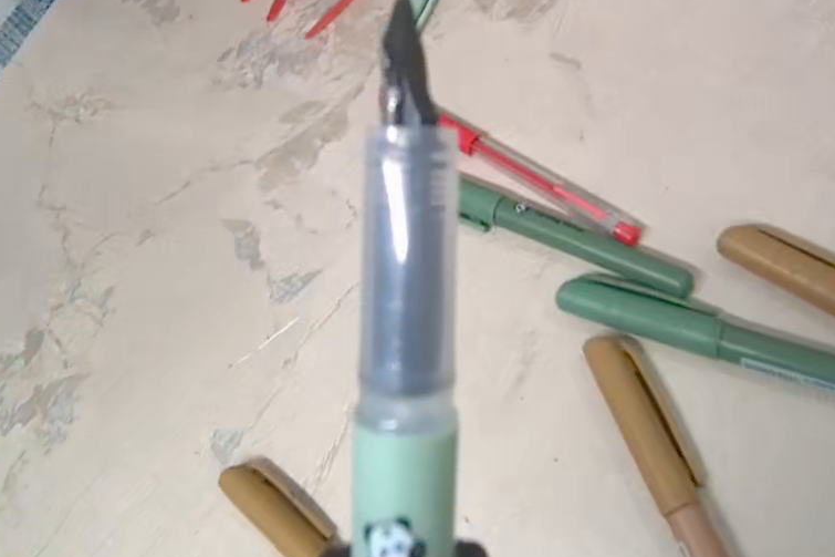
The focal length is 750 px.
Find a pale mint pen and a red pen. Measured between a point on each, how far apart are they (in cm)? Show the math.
Pale mint pen: at (407, 249), depth ≈ 8.9 cm
Red pen: at (481, 147), depth ≈ 33.4 cm
Offset across the image ≈ 4.0 cm
Depth offset = 33.4 - 8.9 = 24.5 cm
Total distance = √(offset across the image² + depth offset²) = √(4.0² + 24.5²) = 24.8 cm
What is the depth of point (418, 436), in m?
0.088
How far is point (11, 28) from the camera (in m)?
0.648
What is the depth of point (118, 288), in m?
0.402
